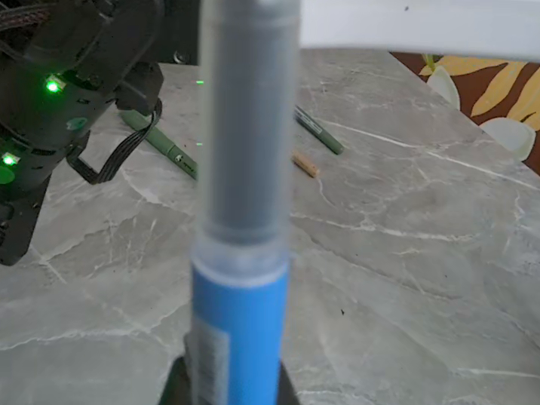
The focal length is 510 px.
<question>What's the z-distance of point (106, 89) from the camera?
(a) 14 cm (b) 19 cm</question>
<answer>b</answer>
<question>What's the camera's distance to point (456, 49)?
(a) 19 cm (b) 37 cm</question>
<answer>a</answer>
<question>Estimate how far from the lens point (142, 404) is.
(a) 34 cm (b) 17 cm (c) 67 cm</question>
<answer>a</answer>
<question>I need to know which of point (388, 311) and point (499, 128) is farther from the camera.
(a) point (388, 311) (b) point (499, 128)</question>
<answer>b</answer>
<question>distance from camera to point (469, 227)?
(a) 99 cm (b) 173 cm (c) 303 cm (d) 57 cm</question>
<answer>d</answer>
